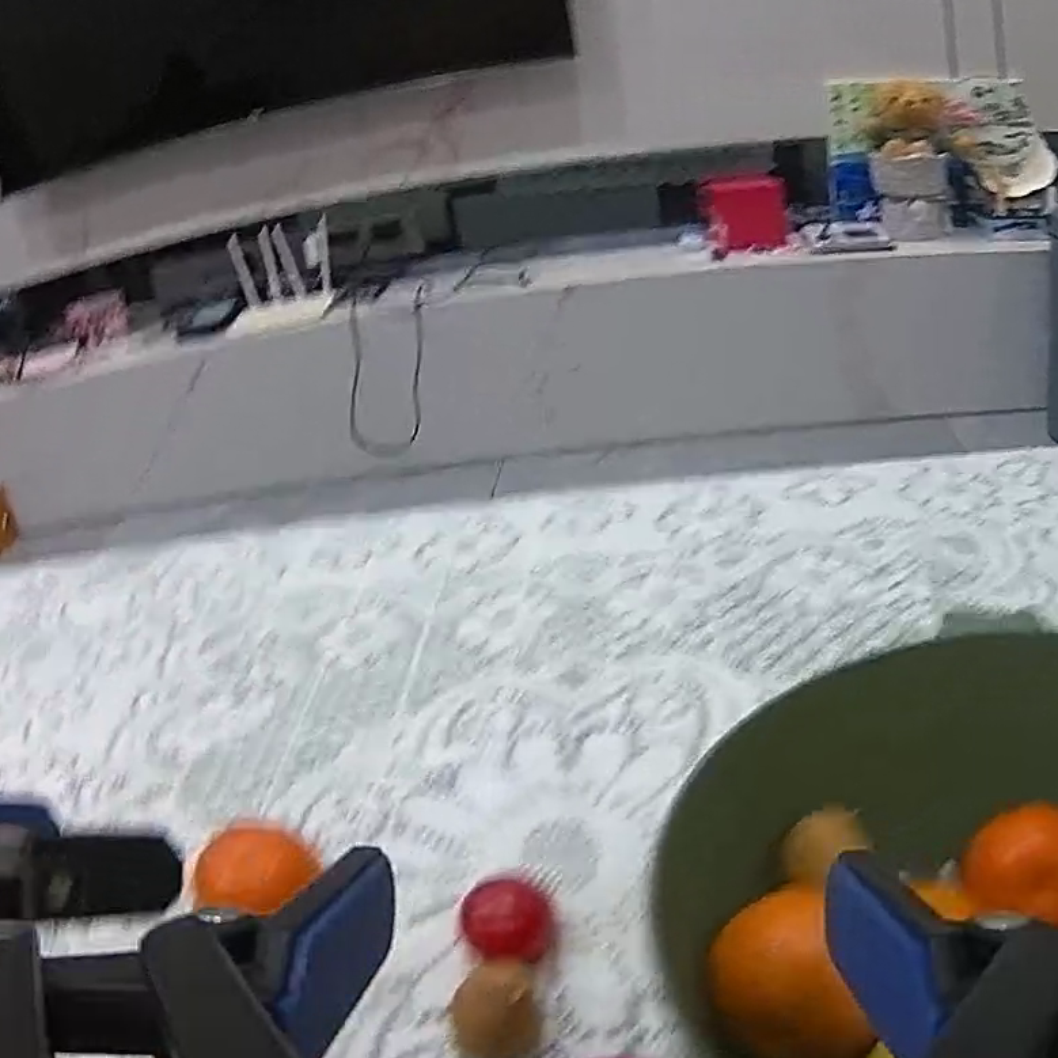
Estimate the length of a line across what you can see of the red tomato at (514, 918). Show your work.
Actual size ≈ 3.0 cm
Opposite edges: (459, 914), (555, 922)
Size in the image = √((555 − 459)² + (922 − 914)²) = 96 px
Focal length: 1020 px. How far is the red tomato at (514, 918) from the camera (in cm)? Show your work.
Distance = focal length × actual size / size in the image = 1020 × 3.0 / 96 = 31.9 cm
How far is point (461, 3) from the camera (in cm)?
156.0
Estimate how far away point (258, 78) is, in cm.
162.8
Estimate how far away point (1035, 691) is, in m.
0.287
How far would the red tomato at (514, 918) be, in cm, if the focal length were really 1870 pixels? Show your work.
Distance = focal length × actual size / size in the image = 1870 × 3.0 / 96 = 58.4 cm
